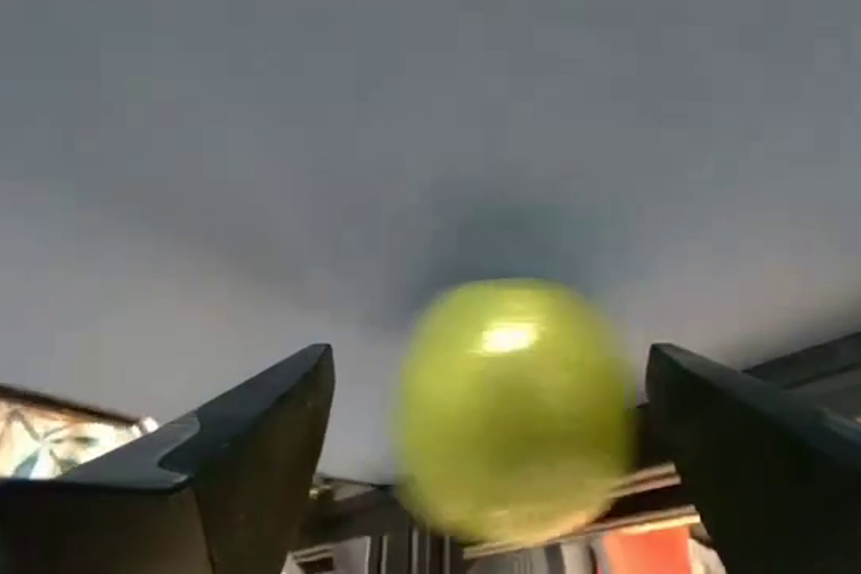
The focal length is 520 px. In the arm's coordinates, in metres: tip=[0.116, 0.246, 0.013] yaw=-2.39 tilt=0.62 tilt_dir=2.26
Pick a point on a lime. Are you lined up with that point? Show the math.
Lime: at (514, 405)
Going straight down, the gripper lands at: (505, 376)
Gap right in the image: about 0.001 m
Gap up in the image: about 0.007 m, ignoring height (the point only appears below the landing spot because of the viewpoint)
Image right, in the arm's axes = (cos(yaw), sin(yaw)) = (cos(-2.39), sin(-2.39)) = (-0.731, -0.683)
Image up, in the arm's axes = (-sin(yaw), cos(yaw)) = (0.683, -0.731)
Move = gap right * image right + gap up * image up = 0.001 * (-0.731, -0.683) + 0.007 * (0.683, -0.731) = (0.004, -0.006) m
New position = tip + move = (0.116, 0.246) + (0.004, -0.006) = (0.120, 0.240) m
Length of the move = sqrt(0.004^2 + (-0.006)^2) = 0.007 m
Lined up (within 0.02 m)? 0.007 < 0.02, so yes
